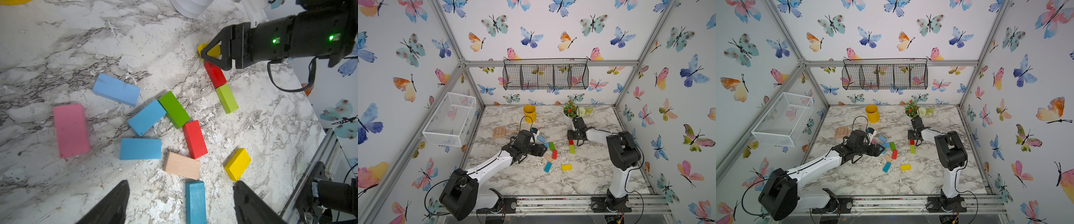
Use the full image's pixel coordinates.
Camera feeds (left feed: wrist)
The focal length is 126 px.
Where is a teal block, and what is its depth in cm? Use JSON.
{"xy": [195, 202], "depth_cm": 20.1}
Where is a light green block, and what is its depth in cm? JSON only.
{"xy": [227, 99], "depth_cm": 27.9}
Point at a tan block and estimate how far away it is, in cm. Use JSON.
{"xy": [182, 164], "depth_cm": 20.5}
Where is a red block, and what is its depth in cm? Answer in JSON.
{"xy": [214, 75], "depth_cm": 28.2}
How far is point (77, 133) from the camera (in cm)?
15.7
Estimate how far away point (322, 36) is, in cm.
13.6
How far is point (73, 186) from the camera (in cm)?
15.6
